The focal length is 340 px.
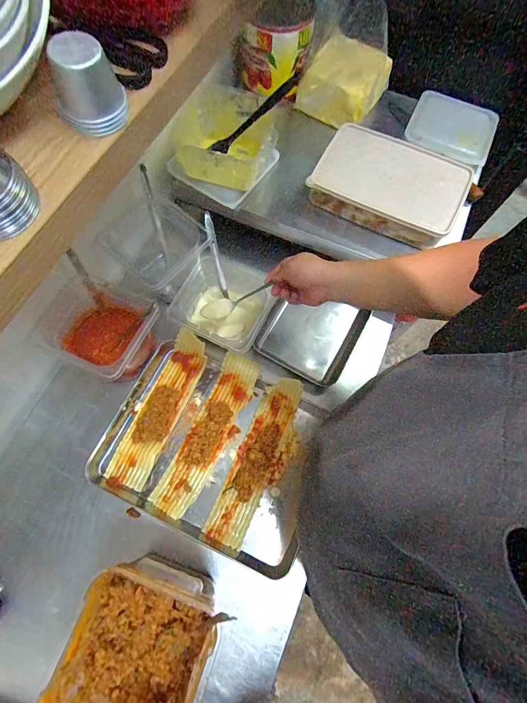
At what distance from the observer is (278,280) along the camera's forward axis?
1.914 feet

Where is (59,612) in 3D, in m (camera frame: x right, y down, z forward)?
(-0.331, 0.423, 0.555)

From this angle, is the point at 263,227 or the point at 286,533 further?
the point at 263,227

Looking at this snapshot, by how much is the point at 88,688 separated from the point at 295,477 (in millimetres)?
400

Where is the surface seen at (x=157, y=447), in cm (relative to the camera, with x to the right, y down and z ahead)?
(-20.2, 18.3, 64.9)

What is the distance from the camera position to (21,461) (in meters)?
0.623

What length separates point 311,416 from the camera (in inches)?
26.89

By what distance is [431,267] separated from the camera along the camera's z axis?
453 millimetres

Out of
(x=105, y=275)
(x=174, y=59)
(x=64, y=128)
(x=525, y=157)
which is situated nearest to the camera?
(x=64, y=128)

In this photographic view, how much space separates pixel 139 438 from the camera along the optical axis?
2.066ft

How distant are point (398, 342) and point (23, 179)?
1481mm

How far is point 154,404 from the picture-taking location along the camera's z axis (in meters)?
0.644

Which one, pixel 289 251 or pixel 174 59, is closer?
pixel 174 59

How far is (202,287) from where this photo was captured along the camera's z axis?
29.28 inches

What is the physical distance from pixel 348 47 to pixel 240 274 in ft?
1.715

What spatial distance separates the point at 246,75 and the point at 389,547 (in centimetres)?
87.2

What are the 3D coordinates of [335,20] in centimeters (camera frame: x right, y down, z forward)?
(14.1, -65.1, 65.3)

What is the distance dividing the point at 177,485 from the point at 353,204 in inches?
24.53

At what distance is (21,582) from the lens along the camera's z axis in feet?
1.862

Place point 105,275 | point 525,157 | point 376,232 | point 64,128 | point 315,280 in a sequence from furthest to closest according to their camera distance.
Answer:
1. point 525,157
2. point 376,232
3. point 105,275
4. point 315,280
5. point 64,128

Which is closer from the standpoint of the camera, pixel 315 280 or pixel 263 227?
pixel 315 280

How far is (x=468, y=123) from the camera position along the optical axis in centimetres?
79.0

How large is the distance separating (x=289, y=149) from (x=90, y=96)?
56.9cm
